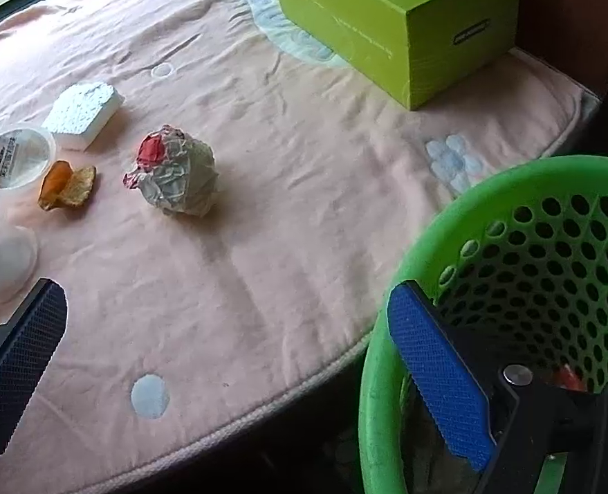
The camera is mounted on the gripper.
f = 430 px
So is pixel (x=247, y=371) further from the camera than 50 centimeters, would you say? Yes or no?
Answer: No
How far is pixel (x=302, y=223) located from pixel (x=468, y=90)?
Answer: 17.9 centimeters
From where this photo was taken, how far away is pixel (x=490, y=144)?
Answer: 27.9 centimeters
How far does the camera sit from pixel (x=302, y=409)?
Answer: 21.2 centimeters
